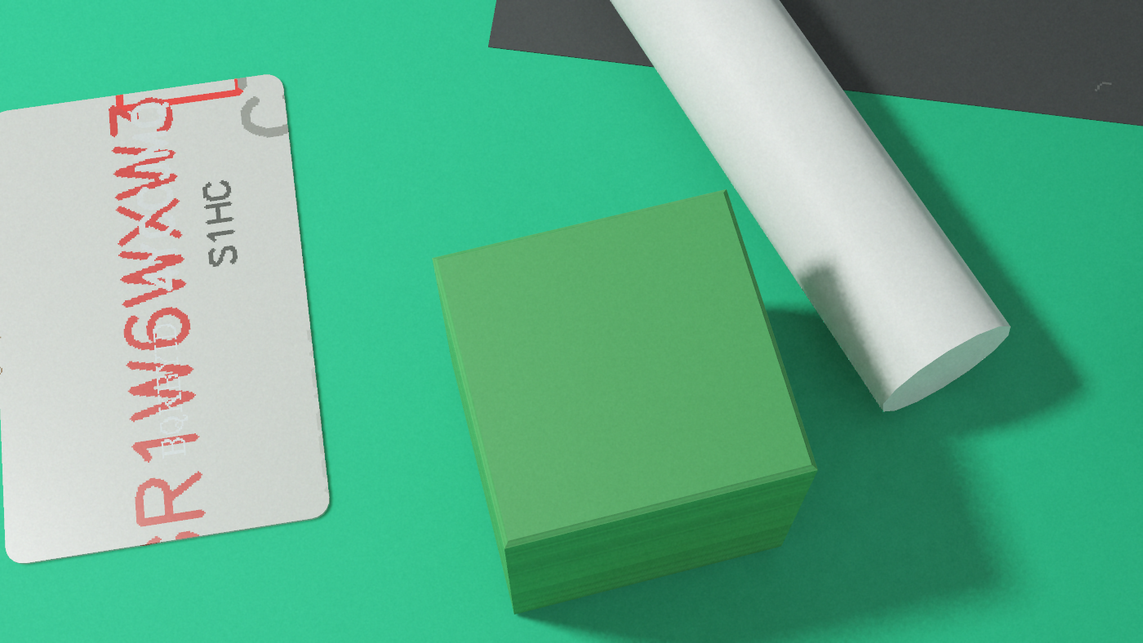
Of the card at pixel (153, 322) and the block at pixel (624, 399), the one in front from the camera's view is the block.
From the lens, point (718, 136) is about 29 cm away.
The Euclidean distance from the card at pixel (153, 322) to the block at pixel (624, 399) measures 10 cm.
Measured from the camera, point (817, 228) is 27 cm away.
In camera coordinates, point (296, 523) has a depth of 28 cm.
